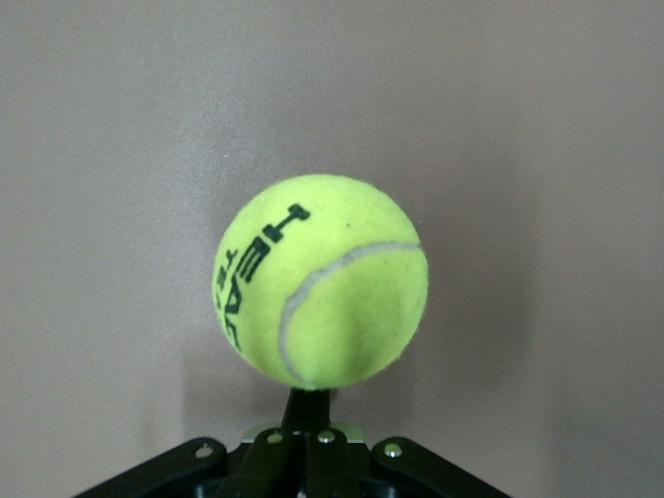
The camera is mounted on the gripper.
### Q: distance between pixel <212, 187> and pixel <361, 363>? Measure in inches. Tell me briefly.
Close to 3.4 inches.

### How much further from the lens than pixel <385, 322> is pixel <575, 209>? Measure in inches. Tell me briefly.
Close to 2.1 inches.

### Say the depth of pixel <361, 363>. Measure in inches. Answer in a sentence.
That's 4.4 inches.

